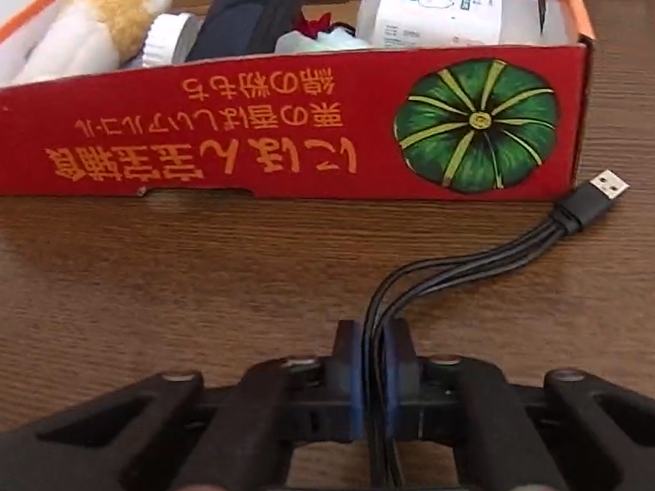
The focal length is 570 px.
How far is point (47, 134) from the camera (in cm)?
23.4
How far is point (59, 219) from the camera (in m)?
0.254
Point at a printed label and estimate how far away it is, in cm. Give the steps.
Pixel: (422, 11)
Endpoints: (379, 6), (501, 21)
Apparent size = sqrt((501 - 379)^2 + (21 - 6)^2) = 123 px
Real size: about 5.6 cm
Distance = focal length * real size / apparent size = 570 * 5.6 / 123 = 26.0 cm
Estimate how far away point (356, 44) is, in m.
0.230
